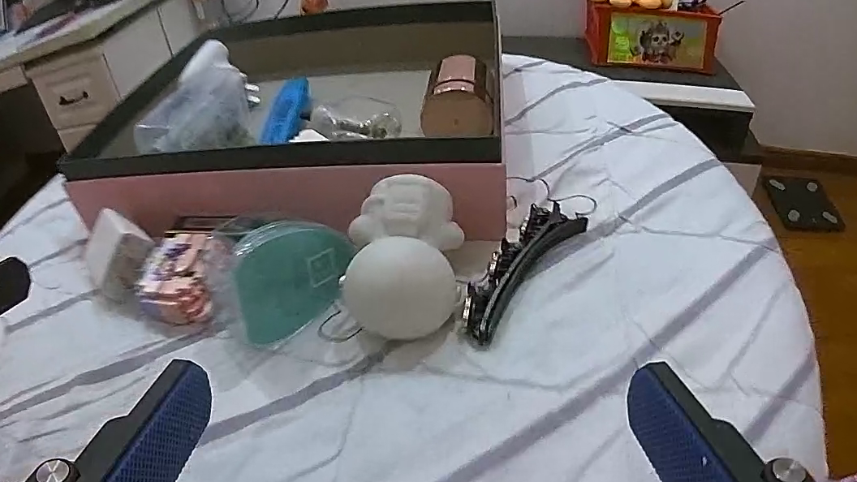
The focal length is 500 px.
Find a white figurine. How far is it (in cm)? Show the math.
Pixel: (405, 205)
Endpoints: (406, 236), (409, 174)
Apparent span = √((409 − 406)² + (236 − 174)²) = 62 px
Actual span ≈ 2.7 cm
Depth = focal length × actual span / apparent span = 500 × 2.7 / 62 = 21.8 cm
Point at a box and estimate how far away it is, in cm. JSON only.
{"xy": [675, 40], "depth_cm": 104.3}
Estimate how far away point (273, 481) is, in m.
0.166
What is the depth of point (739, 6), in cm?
111.7
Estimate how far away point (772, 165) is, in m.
1.387
